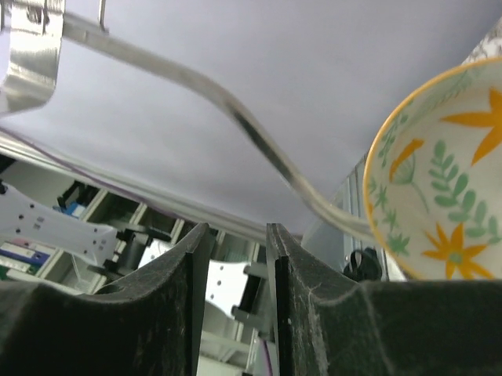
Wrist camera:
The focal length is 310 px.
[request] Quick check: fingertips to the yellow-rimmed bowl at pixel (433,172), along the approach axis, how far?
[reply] 0.049 meters
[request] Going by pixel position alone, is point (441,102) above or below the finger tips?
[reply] above
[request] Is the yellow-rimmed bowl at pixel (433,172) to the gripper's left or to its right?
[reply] right
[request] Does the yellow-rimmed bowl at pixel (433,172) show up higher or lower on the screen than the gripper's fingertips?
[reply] higher
